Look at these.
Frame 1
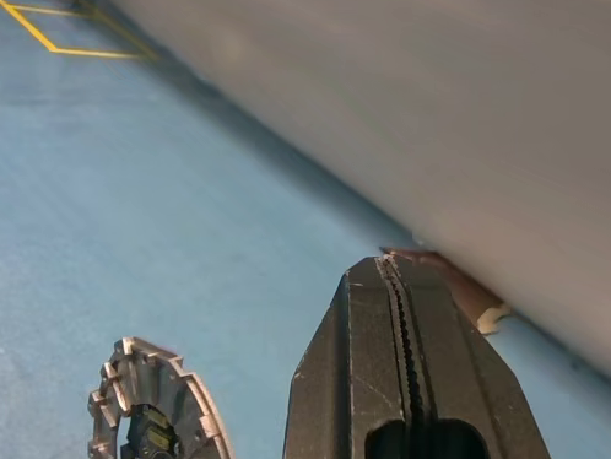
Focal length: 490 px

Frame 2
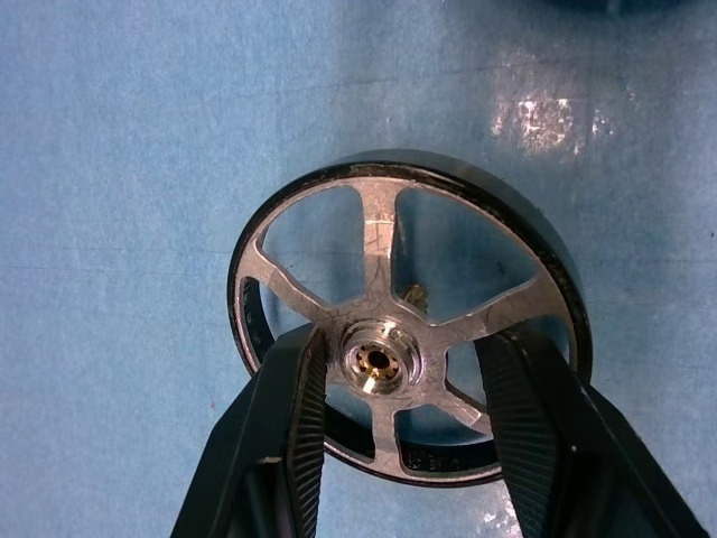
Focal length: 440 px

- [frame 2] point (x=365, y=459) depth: 127 millimetres
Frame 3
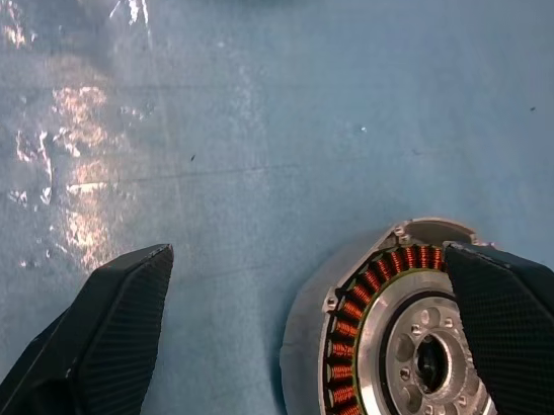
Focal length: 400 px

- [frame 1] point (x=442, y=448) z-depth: 63 millimetres
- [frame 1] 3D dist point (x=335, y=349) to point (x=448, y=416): 19 millimetres
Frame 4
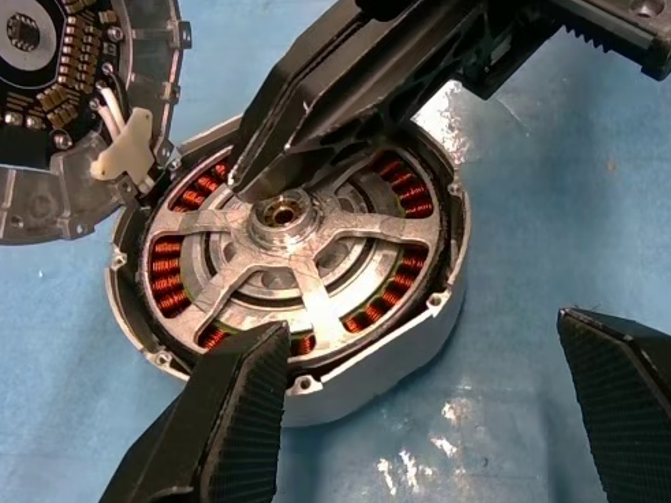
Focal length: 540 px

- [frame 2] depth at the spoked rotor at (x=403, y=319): 98 millimetres
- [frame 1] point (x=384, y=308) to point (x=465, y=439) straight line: 22 millimetres
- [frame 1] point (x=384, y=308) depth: 77 millimetres
